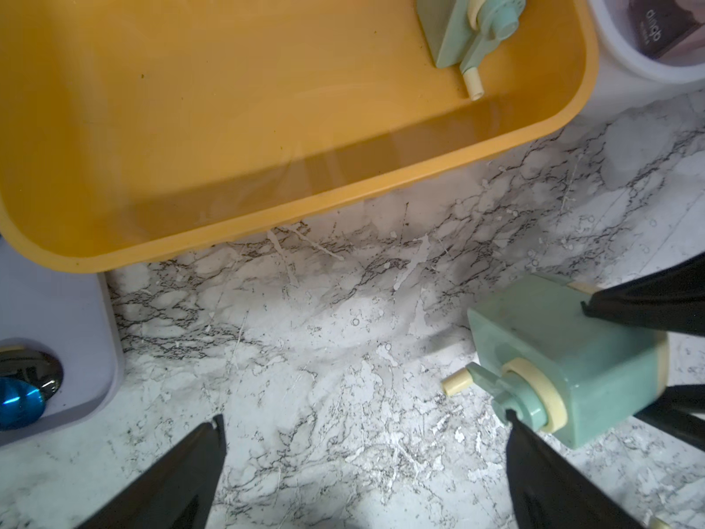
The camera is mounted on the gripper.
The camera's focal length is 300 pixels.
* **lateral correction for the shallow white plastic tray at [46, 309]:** Left
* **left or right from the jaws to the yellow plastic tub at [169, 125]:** Left
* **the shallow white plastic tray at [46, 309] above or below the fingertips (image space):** Above
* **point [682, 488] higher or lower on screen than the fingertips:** Lower
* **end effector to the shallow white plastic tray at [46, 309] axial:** 5in
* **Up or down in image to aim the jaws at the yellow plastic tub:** Up
